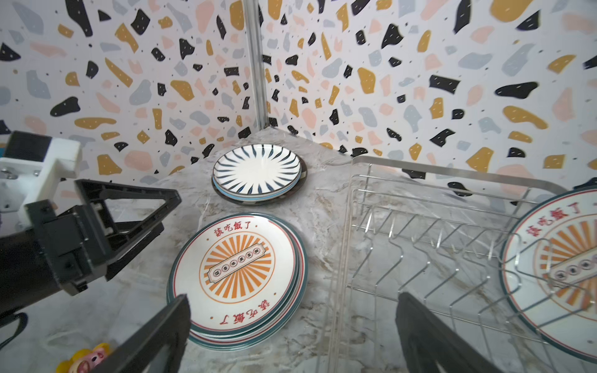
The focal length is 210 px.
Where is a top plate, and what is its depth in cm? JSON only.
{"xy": [256, 170], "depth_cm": 50.0}
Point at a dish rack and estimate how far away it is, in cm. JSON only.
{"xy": [426, 235], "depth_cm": 38.5}
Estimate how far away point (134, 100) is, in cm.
49.1
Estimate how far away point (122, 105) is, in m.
0.477
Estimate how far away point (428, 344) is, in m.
0.072
